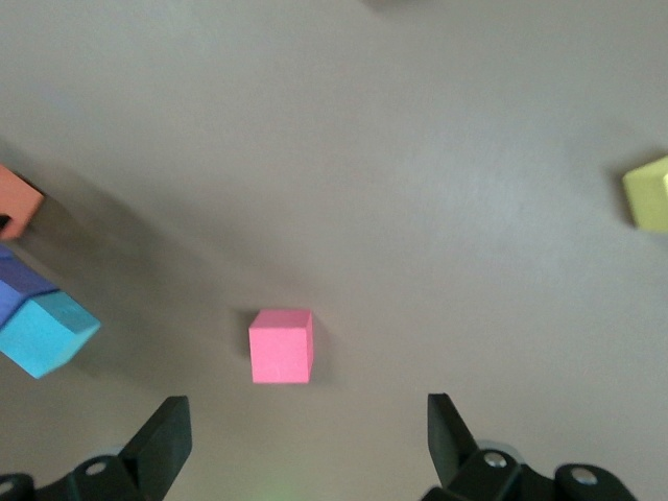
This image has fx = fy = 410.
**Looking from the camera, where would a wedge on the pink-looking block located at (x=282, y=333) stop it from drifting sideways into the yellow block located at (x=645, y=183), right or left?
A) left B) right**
B

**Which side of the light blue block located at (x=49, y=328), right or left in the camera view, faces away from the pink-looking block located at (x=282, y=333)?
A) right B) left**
B

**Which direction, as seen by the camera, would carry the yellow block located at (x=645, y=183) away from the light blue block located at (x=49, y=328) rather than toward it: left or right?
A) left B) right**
B

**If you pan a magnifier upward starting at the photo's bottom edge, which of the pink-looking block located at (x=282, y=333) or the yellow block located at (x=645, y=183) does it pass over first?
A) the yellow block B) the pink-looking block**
B

